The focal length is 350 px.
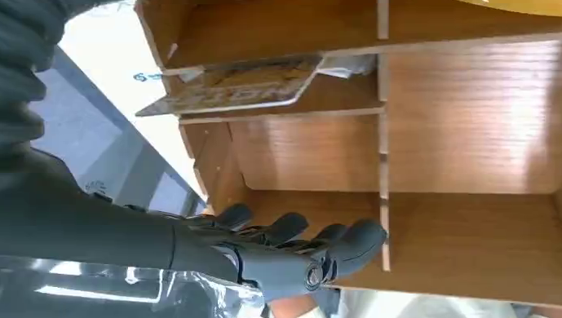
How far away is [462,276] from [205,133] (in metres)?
0.156

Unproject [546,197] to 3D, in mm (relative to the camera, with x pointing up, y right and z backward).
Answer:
(-22, 149, -198)

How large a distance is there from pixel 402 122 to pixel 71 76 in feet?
5.538

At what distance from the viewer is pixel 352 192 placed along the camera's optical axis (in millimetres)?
228

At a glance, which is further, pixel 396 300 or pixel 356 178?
pixel 396 300

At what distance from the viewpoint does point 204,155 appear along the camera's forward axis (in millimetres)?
192

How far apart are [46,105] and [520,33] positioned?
205.1 centimetres

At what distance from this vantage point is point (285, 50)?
142mm

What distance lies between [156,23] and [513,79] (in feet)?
0.546

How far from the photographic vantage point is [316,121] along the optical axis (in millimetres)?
203

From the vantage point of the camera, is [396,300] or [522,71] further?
[396,300]

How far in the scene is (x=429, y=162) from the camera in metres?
0.204

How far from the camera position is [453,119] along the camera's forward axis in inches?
7.24

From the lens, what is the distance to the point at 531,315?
2.422 ft

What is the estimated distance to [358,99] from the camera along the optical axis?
0.485 feet

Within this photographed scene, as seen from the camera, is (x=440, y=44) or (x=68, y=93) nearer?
(x=440, y=44)

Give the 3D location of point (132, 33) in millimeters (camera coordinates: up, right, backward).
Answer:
(77, -91, -213)

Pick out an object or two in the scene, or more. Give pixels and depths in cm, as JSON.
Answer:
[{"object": "card", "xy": [246, 90], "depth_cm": 11.3}]
